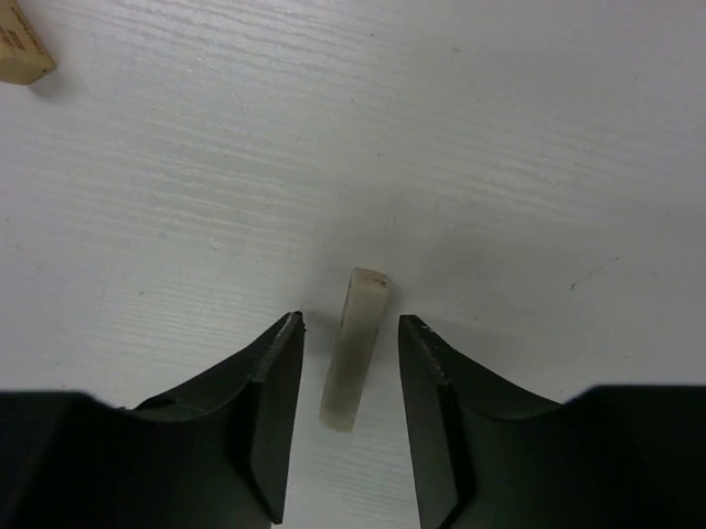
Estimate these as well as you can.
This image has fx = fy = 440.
Q1. Q: distance between the spot at (x=161, y=276) and the spot at (x=31, y=172)?
[A] 10.8 cm
[B] 5.4 cm
[C] 2.7 cm
[D] 21.4 cm
A1. B

Q2. What's the distance from my viewpoint to the spot at (x=31, y=172)?
[A] 14.5 cm
[B] 10.3 cm
A2. A

Q3. Taking 30 cm as the threshold, is the spot at (x=161, y=276) beyond it from the camera?
[A] No
[B] Yes
A3. A

Q4. Identify the one closer to the camera: the spot at (x=317, y=71) or the spot at (x=118, y=471).
[A] the spot at (x=317, y=71)
[B] the spot at (x=118, y=471)
A4. B

